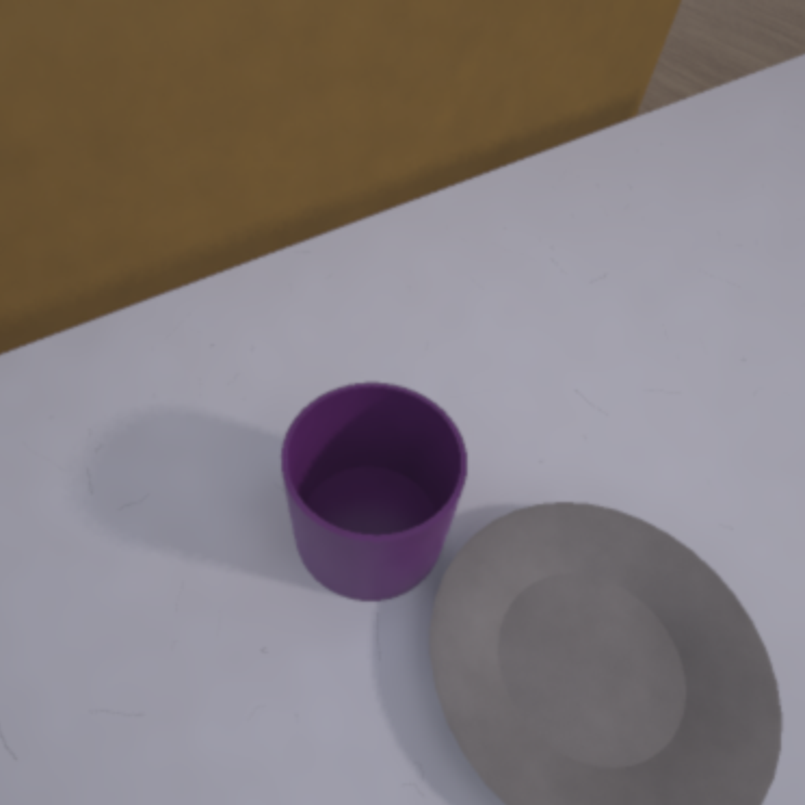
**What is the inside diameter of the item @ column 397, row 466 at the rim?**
7.7cm

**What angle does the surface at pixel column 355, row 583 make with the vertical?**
1 degree

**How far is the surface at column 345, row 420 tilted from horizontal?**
89 degrees

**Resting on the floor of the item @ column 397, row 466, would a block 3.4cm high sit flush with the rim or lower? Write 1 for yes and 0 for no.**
1

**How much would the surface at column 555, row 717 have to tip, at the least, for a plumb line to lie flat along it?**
90 degrees

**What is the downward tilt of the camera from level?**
53 degrees

